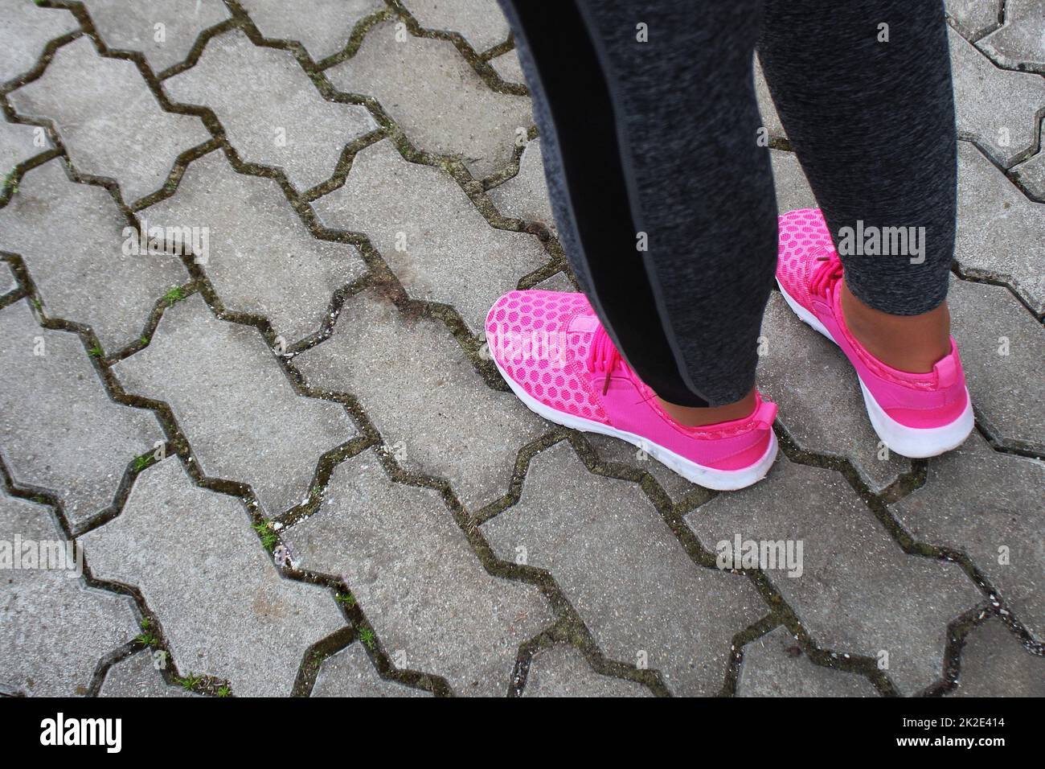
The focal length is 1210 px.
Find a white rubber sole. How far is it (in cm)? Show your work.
Position in the image: (657, 449)
Edge pixels: (493, 363), (759, 480)
Apparent span = sqrt((759 - 493)^2 + (480 - 363)^2) = 291 px
Physical span: about 22.4 cm
Distance from the camera = focal length * physical span / apparent span = 1210 * 22.4 / 291 = 93.1 cm
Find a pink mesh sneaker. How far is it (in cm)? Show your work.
Position in the image: (613, 392)
Edge pixels: (486, 318), (762, 477)
Apparent span = sqrt((762 - 486)^2 + (477 - 318)^2) = 319 px
Physical span: about 25.1 cm
Distance from the camera = focal length * physical span / apparent span = 1210 * 25.1 / 319 = 95.2 cm
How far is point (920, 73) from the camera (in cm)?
72.8
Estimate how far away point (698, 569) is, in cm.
91.7
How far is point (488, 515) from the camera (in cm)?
94.5
